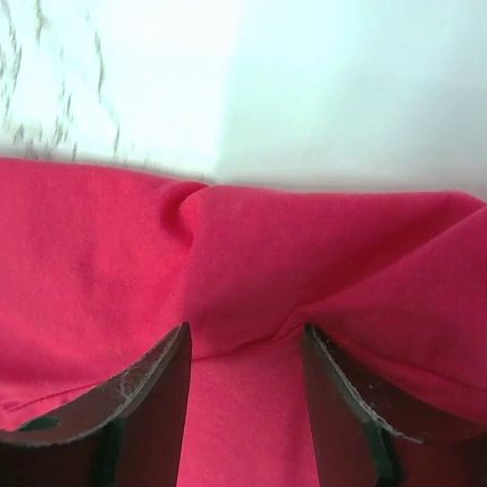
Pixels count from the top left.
Prompt: If the gripper were to line up with the red cloth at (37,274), would it shift left or right?
Response: Left.

Prompt: How far ahead of the fingertips is the red cloth, measured along the gripper's pointing direction? No need to be exact.
Response: 3 cm.

